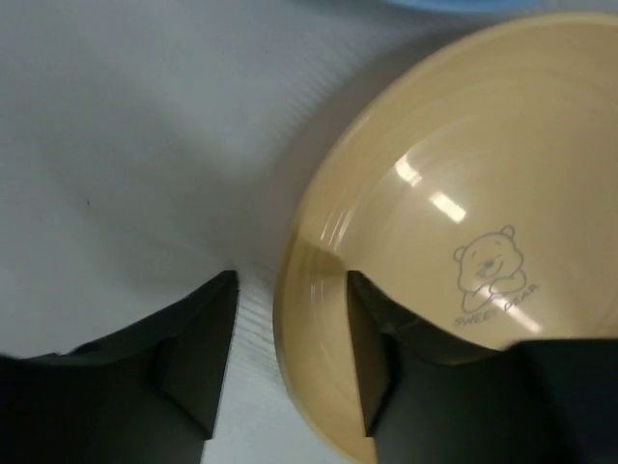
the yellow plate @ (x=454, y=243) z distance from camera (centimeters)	16
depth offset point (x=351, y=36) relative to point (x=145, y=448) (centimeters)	6
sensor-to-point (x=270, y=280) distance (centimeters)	15
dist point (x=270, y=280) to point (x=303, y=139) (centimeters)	6
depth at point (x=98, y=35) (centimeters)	12
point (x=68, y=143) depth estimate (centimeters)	12
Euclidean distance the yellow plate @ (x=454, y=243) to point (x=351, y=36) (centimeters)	9
